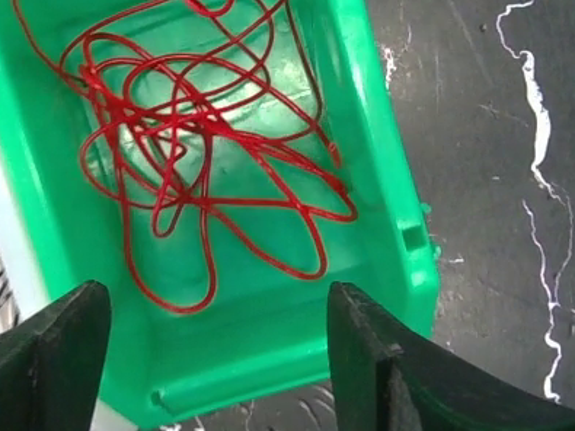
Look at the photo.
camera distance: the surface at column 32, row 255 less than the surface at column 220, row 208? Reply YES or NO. YES
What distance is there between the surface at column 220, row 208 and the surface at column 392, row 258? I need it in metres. 0.086
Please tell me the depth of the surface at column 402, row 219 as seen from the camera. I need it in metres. 0.198
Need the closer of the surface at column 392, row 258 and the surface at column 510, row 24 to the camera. surface at column 392, row 258
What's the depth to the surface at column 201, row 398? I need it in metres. 0.239
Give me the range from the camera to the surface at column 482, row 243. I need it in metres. 0.281
